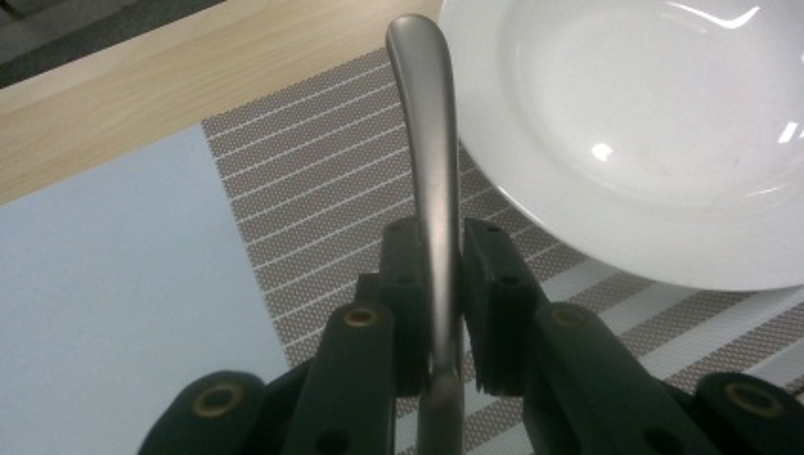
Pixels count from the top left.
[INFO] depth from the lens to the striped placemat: 20.4cm
